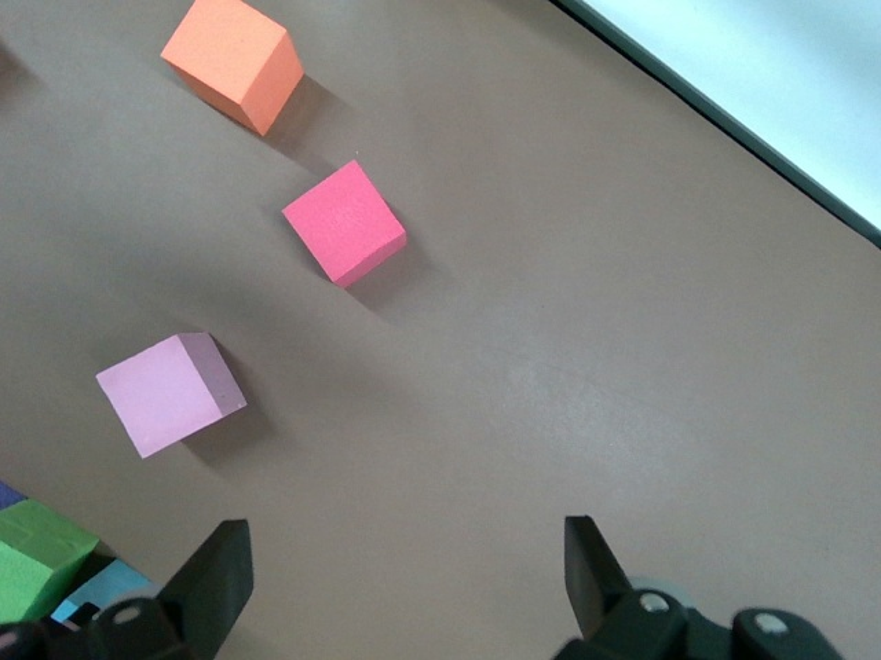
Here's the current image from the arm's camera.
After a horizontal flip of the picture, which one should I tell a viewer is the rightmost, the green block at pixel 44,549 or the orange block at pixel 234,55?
The green block.

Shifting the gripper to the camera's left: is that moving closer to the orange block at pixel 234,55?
Yes.

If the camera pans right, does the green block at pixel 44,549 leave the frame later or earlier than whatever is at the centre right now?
Earlier.

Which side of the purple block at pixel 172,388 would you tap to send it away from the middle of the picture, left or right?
Right.

